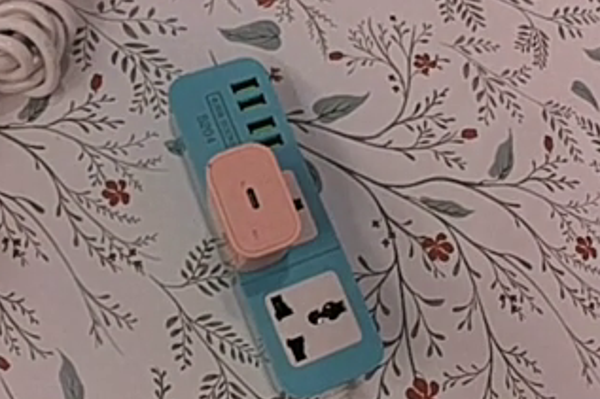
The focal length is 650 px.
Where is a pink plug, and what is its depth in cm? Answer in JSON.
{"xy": [258, 197], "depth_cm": 24.2}
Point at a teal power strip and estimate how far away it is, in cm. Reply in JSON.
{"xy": [290, 282], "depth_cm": 27.9}
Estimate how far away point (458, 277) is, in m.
0.32
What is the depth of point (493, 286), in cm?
32.5
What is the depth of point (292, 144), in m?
0.30
